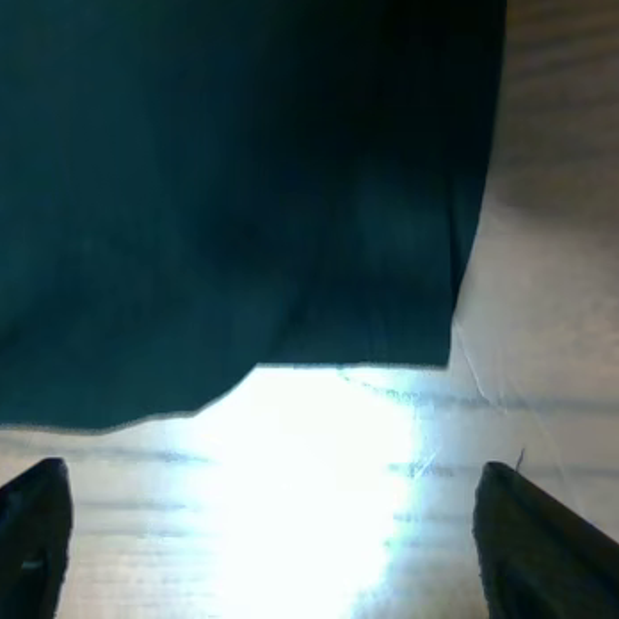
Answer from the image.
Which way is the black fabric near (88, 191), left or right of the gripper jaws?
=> I'm going with left.
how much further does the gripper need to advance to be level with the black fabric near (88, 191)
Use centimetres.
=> I'd say 10.1 centimetres.
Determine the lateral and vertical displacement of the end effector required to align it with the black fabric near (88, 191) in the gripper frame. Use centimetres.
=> It's 5.7 centimetres left and 2.7 centimetres up in the gripper's frame.
